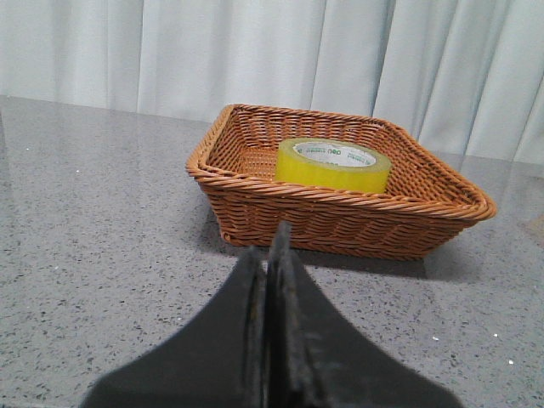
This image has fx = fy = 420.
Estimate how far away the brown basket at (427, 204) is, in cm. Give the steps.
Real size ≈ 23.6 cm
Opposite edges: (187, 169), (489, 197)
Size in pixels = √((489 - 187)² + (197 - 169)²) = 303 px
Depth = focal length · real size / size in pixels = 420 · 23.6 / 303 = 32.7 cm
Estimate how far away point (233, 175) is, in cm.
29.8
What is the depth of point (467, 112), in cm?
78.4
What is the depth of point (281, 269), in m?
0.103
